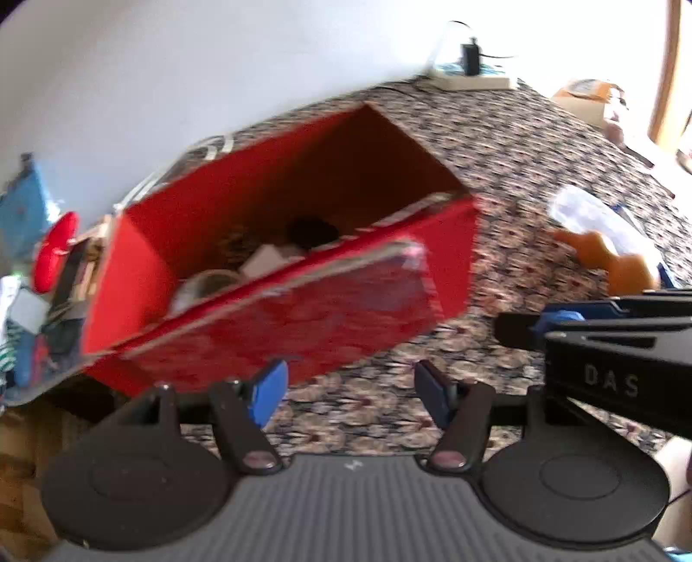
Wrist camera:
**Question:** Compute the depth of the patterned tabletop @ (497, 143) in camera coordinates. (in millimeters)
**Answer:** approximately 414 mm

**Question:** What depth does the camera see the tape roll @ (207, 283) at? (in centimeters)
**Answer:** approximately 24.9 cm

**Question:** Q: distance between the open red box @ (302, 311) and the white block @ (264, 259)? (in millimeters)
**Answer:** approximately 136 mm

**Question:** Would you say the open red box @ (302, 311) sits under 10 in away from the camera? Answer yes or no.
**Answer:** yes

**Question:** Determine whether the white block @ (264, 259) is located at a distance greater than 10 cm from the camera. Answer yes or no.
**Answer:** yes

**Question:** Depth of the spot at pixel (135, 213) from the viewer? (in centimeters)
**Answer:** approximately 27.7 cm

